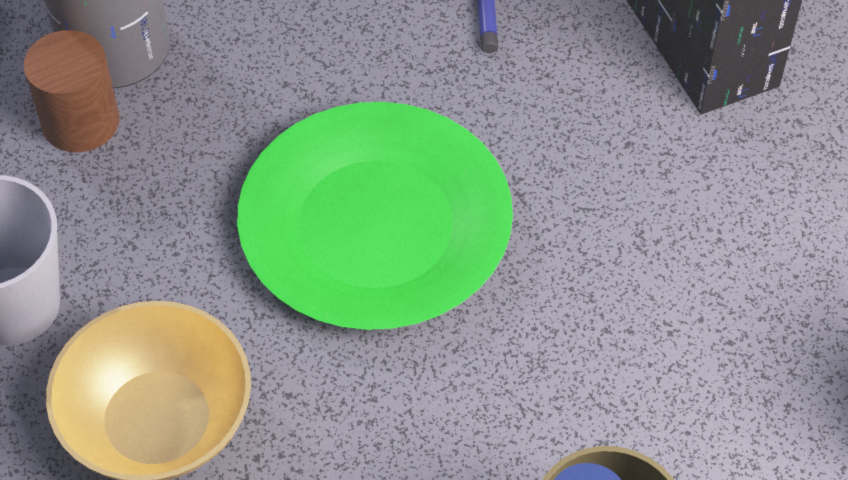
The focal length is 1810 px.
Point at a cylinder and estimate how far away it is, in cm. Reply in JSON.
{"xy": [72, 90], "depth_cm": 110.6}
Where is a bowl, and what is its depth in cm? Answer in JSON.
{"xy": [148, 391], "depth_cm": 105.6}
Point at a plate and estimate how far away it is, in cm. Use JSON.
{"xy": [375, 215], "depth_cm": 112.4}
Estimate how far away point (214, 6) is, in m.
1.22
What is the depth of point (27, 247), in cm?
108.8
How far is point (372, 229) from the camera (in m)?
1.12
